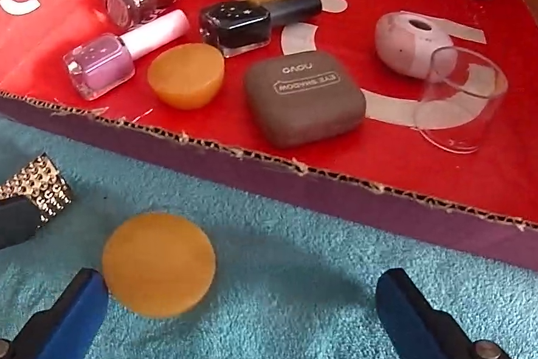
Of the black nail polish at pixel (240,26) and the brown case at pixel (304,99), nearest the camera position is the brown case.
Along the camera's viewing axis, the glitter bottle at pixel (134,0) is 228mm out.
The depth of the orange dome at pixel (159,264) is 115mm.
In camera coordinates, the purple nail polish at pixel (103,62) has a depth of 185mm.
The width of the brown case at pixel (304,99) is 48mm.
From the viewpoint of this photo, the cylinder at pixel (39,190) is 137mm away.
